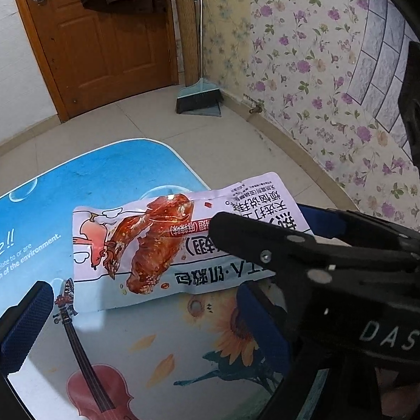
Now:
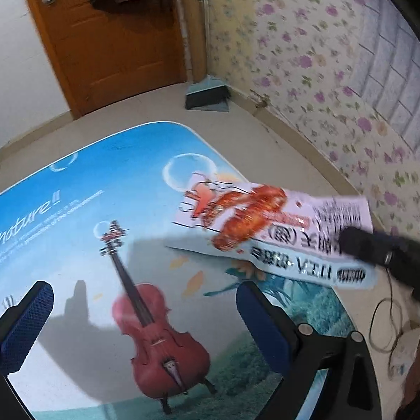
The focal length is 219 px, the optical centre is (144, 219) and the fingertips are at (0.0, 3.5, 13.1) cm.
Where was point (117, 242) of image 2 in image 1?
[72, 309]
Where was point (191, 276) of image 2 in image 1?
[161, 362]
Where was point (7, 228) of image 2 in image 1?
out of view
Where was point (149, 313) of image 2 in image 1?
[108, 398]
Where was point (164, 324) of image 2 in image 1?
[125, 411]
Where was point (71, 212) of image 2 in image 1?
[24, 260]
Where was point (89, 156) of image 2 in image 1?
[49, 185]
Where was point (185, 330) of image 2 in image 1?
[150, 419]
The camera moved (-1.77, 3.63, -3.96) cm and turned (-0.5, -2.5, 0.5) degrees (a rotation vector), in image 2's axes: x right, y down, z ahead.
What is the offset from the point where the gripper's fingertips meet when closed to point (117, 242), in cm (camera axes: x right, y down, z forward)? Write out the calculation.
Same point in image 1: (72, 309)
Lens distortion: too large to triangulate
Depth by eye ≈ 16.0 cm
Right of the camera = (x - centre x) × depth / focal length = (117 - 144) × 16.0 / 219 = -2.0 cm
Down from the camera = (y - centre y) × depth / focal length = (242 - 219) × 16.0 / 219 = 1.7 cm
Offset = (right, down, depth) - fingertips = (-2.0, 1.7, 16.0) - (0.0, 3.5, 13.1) = (-2.0, -1.8, 2.9) cm
Is that point where the fingertips would close? no
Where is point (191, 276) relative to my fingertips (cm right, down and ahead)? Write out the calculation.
Same point in image 1: (161, 362)
Lens distortion: too large to triangulate
Depth by eye ≈ 13.6 cm
Right of the camera ≈ 3.0 cm
Down from the camera ≈ 3.8 cm
Offset = (right, down, depth) - fingertips = (3.0, 3.8, 13.6) - (0.0, 3.5, 13.1) = (3.0, 0.3, 0.5) cm
Is that point where the fingertips would close? maybe
